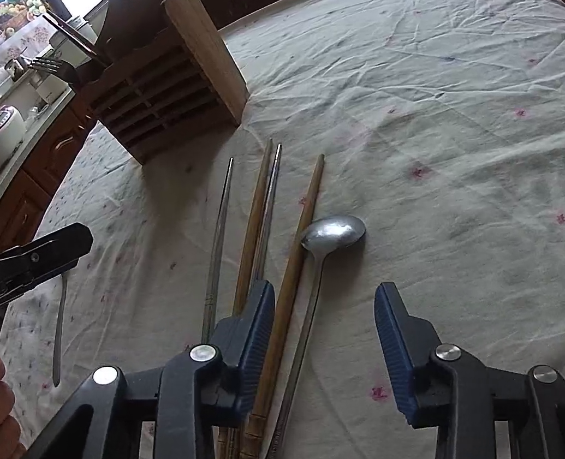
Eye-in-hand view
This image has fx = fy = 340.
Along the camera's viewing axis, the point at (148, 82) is 280 mm out.
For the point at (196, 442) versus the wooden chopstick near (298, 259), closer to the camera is the point at (196, 442).
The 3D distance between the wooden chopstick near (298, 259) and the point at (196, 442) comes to 137 mm.
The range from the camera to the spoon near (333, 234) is 179 mm.
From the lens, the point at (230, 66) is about 313 mm away.
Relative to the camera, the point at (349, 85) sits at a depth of 267 mm.
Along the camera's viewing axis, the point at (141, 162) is 366 mm out.
